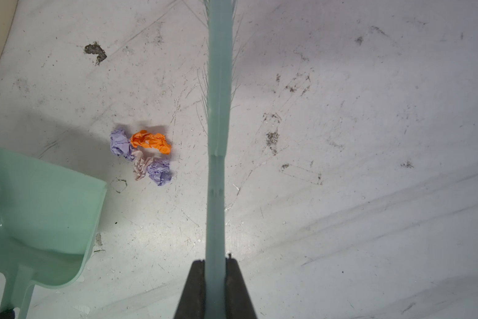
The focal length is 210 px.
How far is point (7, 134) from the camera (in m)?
0.31
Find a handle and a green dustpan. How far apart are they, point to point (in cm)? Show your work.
Handle: pixel (17, 294), depth ≈ 24.4 cm
Green dustpan: pixel (38, 204), depth ≈ 25.9 cm
Difference across the image ≈ 9.6 cm
Depth difference = 25.9 - 24.4 = 1.5 cm
Distance = √(difference across the image² + depth difference²) = √(9.6² + 1.5²) = 9.7 cm
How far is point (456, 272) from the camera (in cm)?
24.7
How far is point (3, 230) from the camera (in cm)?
26.6
